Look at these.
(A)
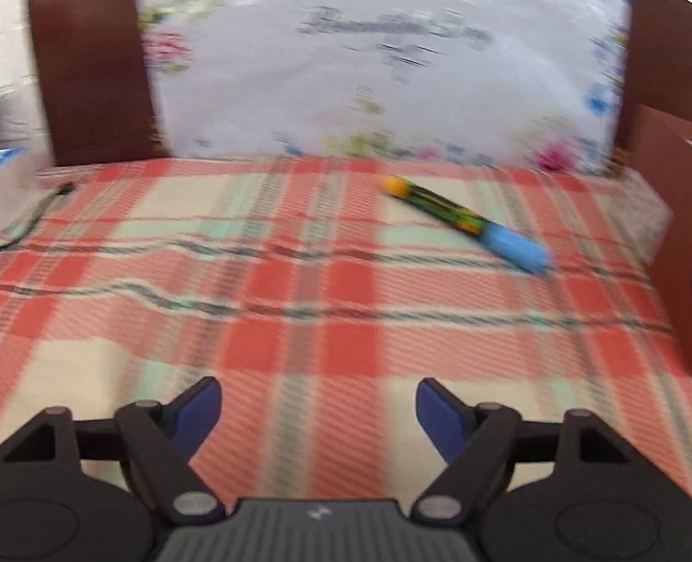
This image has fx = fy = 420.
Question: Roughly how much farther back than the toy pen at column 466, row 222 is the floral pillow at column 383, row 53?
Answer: 6.2 cm.

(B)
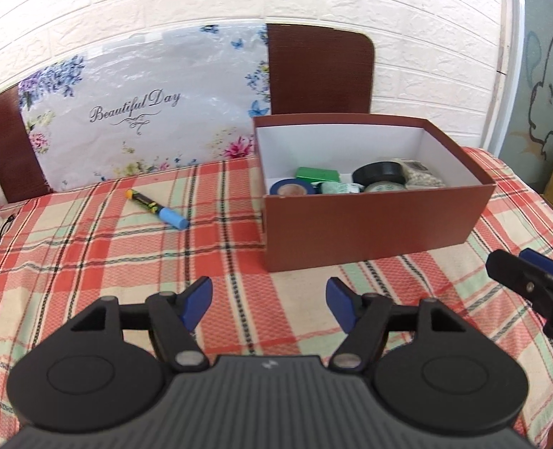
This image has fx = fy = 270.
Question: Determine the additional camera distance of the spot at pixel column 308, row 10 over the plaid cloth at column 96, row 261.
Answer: 7.1 cm.

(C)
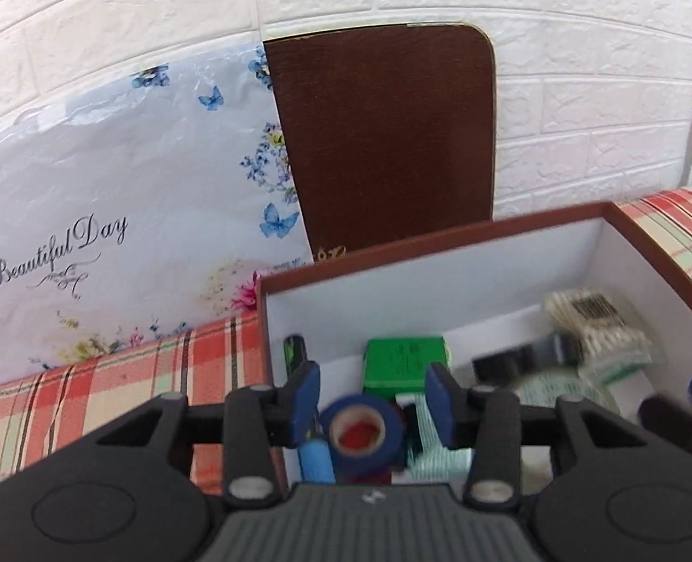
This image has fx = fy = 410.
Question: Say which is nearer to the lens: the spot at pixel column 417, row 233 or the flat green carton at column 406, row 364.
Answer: The flat green carton at column 406, row 364.

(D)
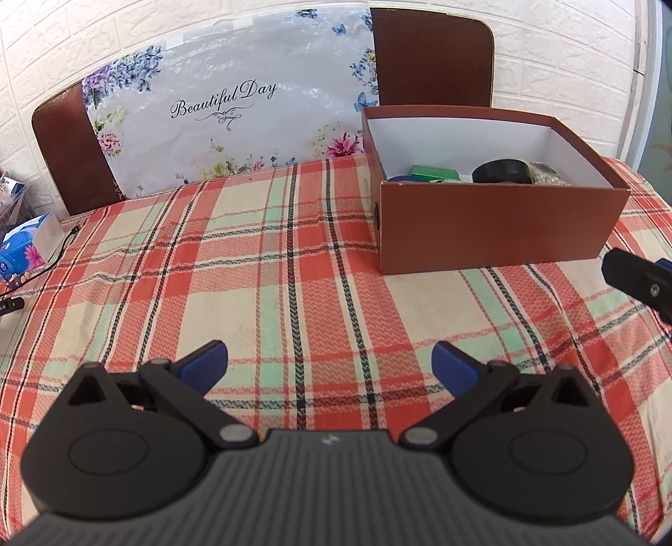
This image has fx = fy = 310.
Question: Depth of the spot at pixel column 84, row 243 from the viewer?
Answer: 39.0 cm.

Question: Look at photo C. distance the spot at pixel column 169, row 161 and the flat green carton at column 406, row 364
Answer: 24.2 cm.

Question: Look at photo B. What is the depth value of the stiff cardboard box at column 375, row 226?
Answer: 24.6 cm.

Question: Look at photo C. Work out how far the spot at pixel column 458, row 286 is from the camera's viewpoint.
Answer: 29.9 cm.

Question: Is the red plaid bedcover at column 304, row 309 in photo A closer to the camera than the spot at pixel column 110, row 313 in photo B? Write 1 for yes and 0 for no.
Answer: 0

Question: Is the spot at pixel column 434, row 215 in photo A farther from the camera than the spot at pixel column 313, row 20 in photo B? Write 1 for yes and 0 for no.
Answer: 0

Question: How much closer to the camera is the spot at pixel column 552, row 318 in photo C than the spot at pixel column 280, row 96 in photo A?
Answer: 7.5 cm.

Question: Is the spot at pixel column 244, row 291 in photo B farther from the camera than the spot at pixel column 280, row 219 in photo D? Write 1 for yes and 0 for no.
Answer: 0

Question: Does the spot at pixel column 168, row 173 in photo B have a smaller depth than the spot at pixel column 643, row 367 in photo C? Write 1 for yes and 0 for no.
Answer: 0

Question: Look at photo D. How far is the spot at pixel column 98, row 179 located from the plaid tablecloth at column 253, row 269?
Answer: 40.9 cm.

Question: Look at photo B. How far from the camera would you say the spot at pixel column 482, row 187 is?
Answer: 22.9 cm.

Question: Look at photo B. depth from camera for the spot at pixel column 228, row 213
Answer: 34.3 cm.

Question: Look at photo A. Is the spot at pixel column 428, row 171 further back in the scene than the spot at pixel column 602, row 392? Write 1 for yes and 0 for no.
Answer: 1

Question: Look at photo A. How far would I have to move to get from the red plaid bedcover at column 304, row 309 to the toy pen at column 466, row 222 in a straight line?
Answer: 12.5 cm.

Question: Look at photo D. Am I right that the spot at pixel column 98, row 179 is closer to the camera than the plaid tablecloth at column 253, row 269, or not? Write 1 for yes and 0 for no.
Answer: 0

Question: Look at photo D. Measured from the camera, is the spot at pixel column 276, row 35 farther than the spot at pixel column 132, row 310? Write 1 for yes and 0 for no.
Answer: 1

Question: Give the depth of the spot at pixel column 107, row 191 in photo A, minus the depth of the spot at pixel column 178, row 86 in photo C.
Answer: 5.2 cm.

